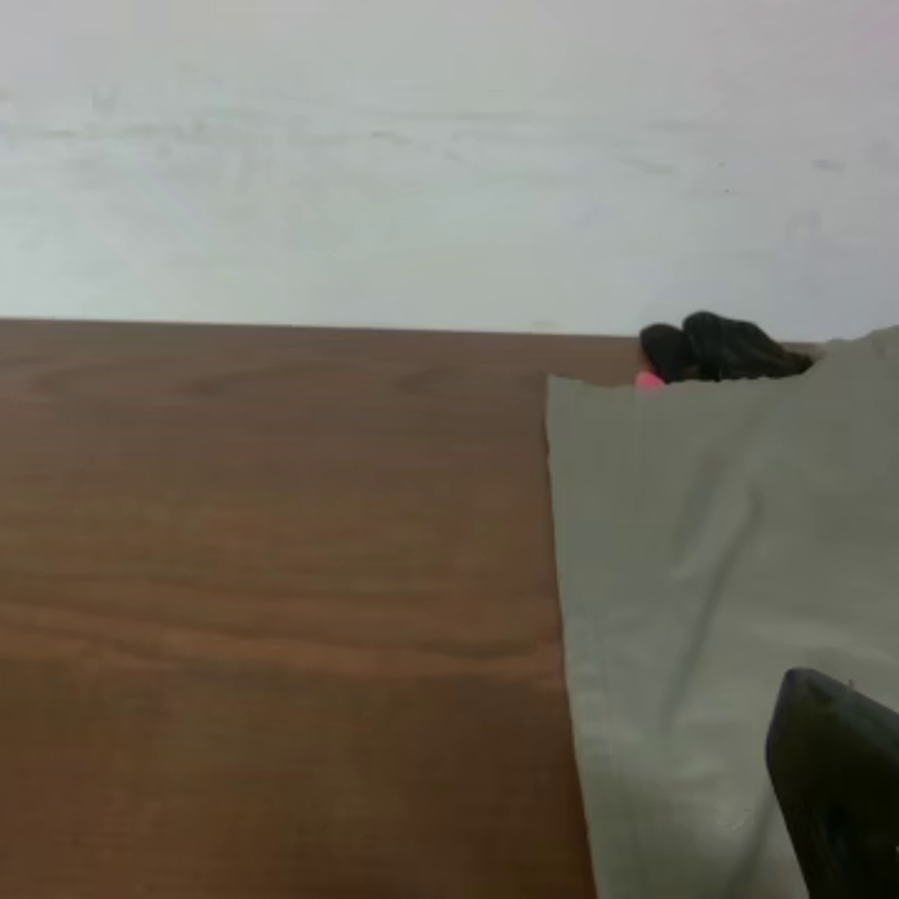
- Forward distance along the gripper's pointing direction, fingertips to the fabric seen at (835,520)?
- 257 millimetres
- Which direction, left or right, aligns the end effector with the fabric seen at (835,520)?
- right
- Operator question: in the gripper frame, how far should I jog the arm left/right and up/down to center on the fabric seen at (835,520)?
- right 218 millimetres and down 116 millimetres
